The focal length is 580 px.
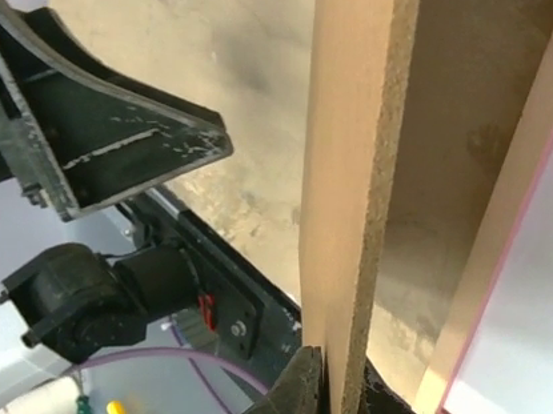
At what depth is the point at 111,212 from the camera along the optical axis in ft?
2.186

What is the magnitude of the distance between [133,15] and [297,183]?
22.4cm

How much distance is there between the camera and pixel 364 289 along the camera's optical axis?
3.23 inches

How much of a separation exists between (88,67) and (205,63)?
116 millimetres

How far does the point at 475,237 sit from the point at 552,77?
0.091 m

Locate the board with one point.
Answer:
(355, 159)

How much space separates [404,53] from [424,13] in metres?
0.239

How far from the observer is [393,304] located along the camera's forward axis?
1.171 feet

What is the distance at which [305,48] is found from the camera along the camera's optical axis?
1.170 feet

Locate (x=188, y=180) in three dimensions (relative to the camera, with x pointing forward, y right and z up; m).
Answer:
(0.514, -0.074, 0.022)

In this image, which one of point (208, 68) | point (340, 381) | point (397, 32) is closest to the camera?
point (397, 32)

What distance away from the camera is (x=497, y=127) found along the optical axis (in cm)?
27.1

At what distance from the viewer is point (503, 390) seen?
11.97 inches

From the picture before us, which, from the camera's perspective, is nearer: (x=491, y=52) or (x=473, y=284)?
(x=491, y=52)

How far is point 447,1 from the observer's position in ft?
0.905

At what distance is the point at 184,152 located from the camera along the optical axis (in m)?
0.293

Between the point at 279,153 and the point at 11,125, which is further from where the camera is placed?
the point at 279,153

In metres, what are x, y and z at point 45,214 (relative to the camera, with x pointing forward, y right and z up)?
(0.781, -0.293, -0.012)
